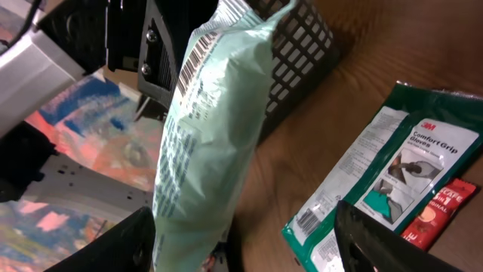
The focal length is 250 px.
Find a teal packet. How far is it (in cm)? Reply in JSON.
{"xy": [418, 142], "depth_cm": 29.6}
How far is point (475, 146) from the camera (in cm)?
25.6
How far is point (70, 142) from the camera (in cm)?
96.1
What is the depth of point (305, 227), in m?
0.371
